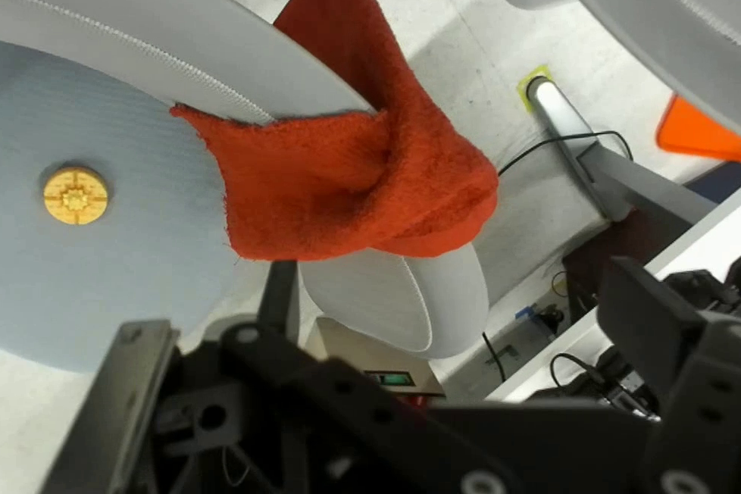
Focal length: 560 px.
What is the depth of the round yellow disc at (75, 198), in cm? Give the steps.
True span ≈ 7.7 cm
Endpoints: (75, 164), (75, 225)
Apparent span = 225 - 164 = 61 px
Depth = focal length * true span / apparent span = 560 * 7.7 / 61 = 70.7 cm
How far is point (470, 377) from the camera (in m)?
1.598
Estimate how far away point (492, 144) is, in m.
1.334
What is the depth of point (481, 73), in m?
1.249
